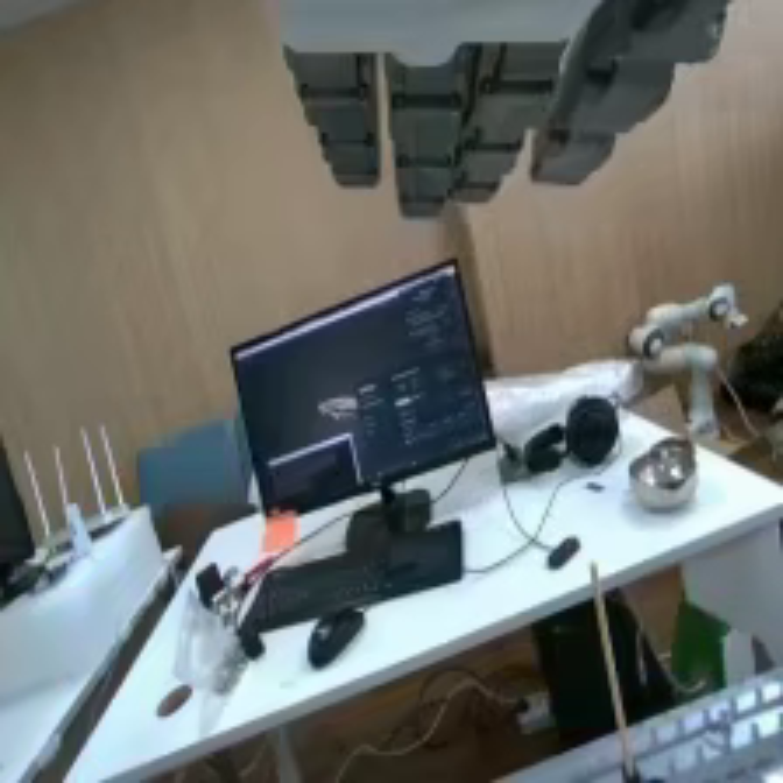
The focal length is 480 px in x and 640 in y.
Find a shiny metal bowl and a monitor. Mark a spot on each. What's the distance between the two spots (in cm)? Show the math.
Shiny metal bowl: at (665, 473), depth ≈ 82.7 cm
Monitor: at (365, 382), depth ≈ 107.2 cm
Offset in the image plane ≈ 55.1 cm
Depth offset = 107.2 − 82.7 = 24.5 cm
Distance = √(offset in the image plane² + depth offset²) = √(55.1² + 24.5²) = 60.3 cm
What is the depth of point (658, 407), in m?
2.17
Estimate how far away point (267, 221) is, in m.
2.64
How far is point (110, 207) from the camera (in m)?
2.59
